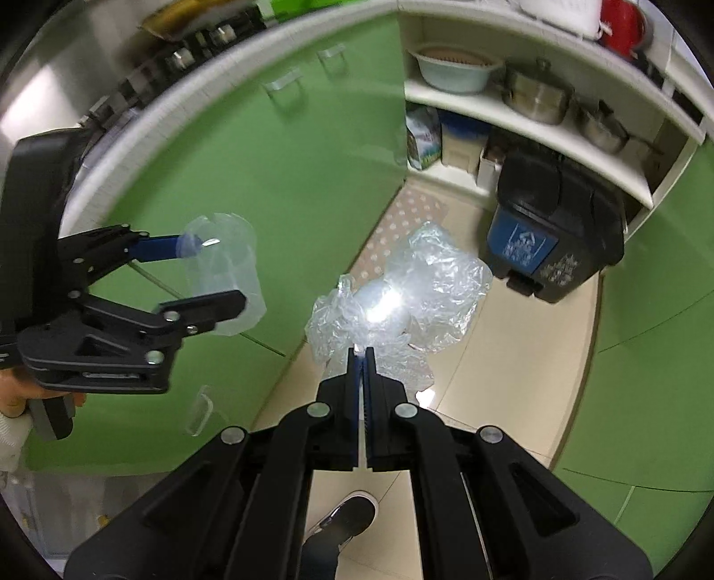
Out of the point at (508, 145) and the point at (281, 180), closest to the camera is the point at (281, 180).
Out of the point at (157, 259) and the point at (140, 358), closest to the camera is the point at (140, 358).
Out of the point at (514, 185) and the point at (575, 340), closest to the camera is the point at (514, 185).
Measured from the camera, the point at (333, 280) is 86.2 cm away.
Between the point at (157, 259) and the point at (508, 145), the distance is 106.6 cm.
